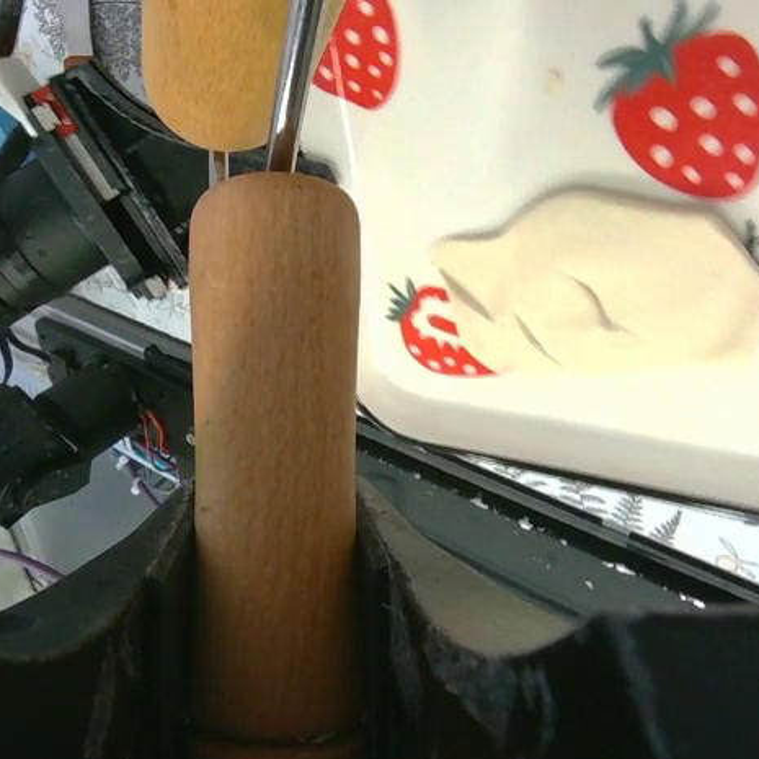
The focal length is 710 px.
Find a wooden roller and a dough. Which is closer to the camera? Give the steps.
Wooden roller: pixel (276, 224), depth ≈ 11.3 cm
Dough: pixel (617, 284), depth ≈ 27.7 cm
Depths: 11.3 < 27.7
Closer to the camera: wooden roller
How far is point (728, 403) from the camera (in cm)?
27.1
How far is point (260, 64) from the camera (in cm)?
13.4
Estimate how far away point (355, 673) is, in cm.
11.1
